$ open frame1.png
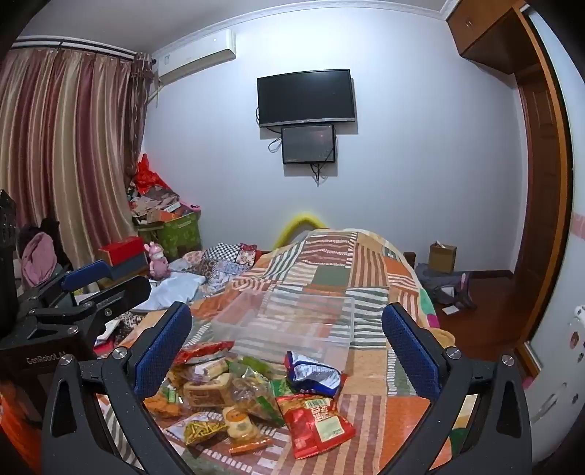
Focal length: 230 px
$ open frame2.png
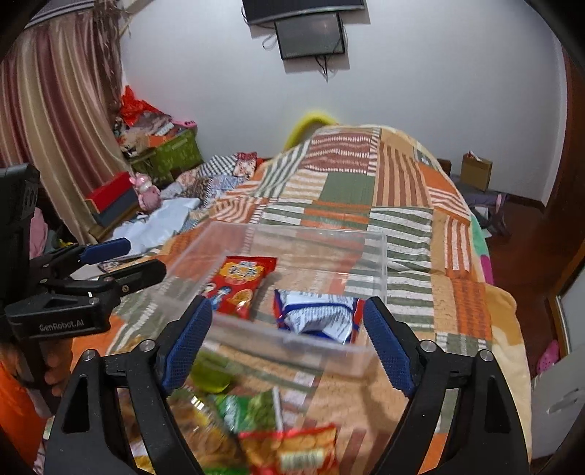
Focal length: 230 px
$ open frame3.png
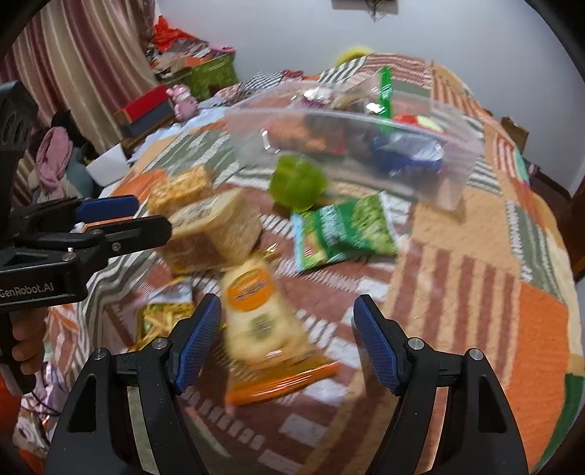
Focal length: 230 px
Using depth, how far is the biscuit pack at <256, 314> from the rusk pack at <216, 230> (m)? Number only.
0.06
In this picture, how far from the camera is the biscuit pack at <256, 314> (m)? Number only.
0.11
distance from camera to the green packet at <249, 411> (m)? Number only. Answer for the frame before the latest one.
0.17
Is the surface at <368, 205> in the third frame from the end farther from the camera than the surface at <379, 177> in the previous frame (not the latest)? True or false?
true
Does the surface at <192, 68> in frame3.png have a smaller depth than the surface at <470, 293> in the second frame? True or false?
false
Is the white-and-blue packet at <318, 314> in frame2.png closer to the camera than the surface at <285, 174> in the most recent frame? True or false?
false
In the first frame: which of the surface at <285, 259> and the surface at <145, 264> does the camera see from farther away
surface at <145, 264>
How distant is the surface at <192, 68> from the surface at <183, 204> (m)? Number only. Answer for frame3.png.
1.52
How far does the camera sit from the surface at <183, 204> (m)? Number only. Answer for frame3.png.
0.21
